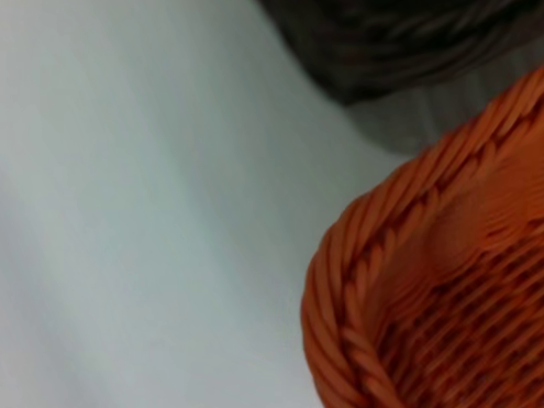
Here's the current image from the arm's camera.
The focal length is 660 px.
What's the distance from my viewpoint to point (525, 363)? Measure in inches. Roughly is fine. 9 inches
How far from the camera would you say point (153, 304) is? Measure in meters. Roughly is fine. 0.26 meters
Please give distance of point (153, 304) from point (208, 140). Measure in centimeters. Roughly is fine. 7 centimeters
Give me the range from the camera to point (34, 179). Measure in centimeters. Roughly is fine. 26 centimeters
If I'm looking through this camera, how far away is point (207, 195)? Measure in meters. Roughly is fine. 0.26 meters
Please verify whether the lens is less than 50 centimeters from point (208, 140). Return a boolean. true
